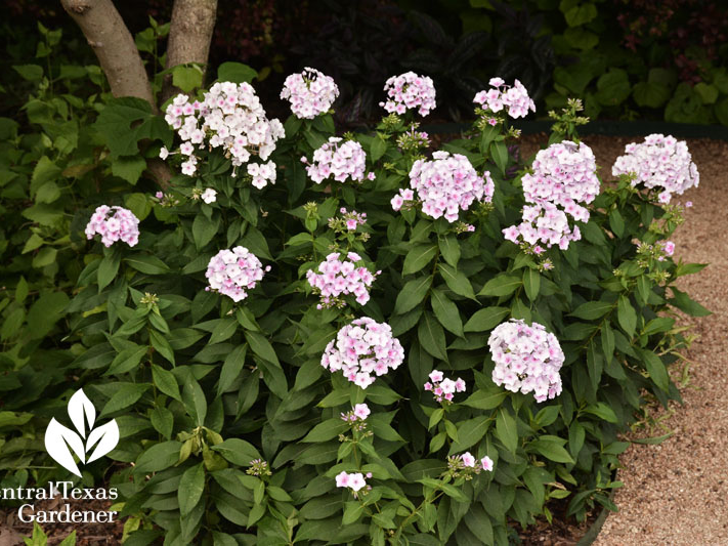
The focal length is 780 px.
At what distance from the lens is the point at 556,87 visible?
6.13 m

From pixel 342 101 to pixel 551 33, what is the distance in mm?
1773

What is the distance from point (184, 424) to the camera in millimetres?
2594

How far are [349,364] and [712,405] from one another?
213cm

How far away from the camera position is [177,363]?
107 inches

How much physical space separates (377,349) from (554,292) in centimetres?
68

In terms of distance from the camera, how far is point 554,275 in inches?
100.0

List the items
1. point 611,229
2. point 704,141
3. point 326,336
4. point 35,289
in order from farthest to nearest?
1. point 704,141
2. point 35,289
3. point 611,229
4. point 326,336

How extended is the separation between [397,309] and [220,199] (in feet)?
2.34

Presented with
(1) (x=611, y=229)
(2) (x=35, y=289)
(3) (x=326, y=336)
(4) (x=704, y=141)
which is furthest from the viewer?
(4) (x=704, y=141)

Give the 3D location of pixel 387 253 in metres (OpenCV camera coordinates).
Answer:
(0.08, -0.07, 2.69)

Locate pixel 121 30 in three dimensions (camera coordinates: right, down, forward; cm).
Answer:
(-104, -104, 336)

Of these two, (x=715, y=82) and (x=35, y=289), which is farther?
(x=715, y=82)

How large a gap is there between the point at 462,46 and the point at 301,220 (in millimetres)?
3428

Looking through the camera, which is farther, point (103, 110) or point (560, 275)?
point (103, 110)

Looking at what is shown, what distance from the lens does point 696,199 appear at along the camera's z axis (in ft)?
17.1

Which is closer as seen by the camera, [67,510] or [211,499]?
[211,499]

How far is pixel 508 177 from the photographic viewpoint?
3927 millimetres

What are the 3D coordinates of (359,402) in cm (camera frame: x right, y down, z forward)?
(-1, 36, 221)

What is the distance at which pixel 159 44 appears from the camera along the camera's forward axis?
6240 mm

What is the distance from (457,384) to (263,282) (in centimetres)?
90

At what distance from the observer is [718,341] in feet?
12.7

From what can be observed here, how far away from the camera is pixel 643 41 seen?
6184 millimetres
